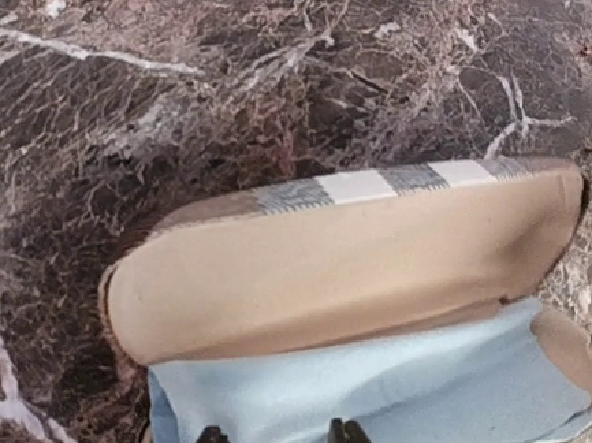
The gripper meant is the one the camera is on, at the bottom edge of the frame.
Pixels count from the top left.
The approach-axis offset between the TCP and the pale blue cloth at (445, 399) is 2.6 centimeters.
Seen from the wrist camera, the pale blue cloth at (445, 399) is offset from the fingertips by 4.9 centimeters right.
